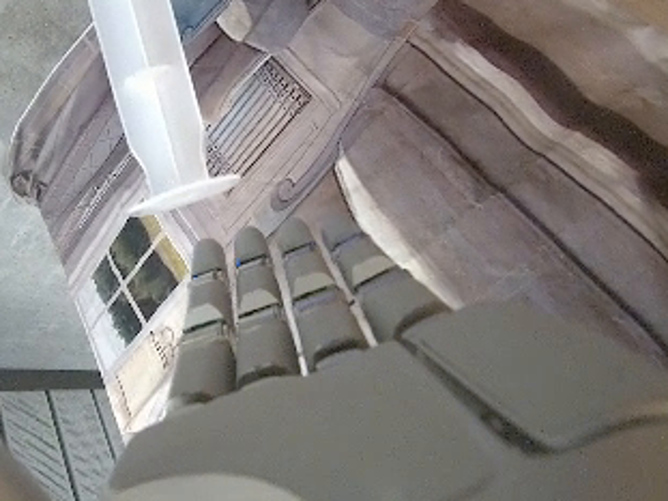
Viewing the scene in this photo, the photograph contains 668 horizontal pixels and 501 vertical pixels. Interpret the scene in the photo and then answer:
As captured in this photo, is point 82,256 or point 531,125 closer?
point 531,125

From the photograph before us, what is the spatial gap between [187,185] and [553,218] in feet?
1.284

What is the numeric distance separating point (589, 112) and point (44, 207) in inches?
38.34

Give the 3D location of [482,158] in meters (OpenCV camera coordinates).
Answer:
(0.135, -0.081, 0.517)

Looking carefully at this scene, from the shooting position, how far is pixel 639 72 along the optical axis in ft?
1.709

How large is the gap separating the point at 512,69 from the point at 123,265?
2.031 ft

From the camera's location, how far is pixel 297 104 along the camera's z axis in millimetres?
701

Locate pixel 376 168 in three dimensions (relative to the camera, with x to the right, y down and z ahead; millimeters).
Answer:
(40, -81, 553)

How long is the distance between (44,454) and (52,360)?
0.340 metres

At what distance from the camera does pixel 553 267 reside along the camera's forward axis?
47.2 cm

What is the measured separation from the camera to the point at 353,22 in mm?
684

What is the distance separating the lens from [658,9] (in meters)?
0.499

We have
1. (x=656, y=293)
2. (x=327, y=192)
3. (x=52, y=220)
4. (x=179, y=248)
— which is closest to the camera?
(x=656, y=293)

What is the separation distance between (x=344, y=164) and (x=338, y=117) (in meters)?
0.089

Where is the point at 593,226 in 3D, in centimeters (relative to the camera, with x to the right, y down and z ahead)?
(21.0, -1.7, 47.5)

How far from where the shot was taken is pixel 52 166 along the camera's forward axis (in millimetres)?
938

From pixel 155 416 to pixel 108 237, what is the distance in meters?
0.323

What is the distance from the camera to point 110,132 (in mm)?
874

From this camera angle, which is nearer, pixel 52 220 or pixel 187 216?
pixel 187 216

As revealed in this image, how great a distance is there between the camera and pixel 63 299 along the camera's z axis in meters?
1.372

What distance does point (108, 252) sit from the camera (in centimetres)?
81.1

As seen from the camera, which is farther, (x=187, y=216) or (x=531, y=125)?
(x=187, y=216)

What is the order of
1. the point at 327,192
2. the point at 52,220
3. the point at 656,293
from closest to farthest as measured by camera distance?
the point at 656,293 → the point at 327,192 → the point at 52,220
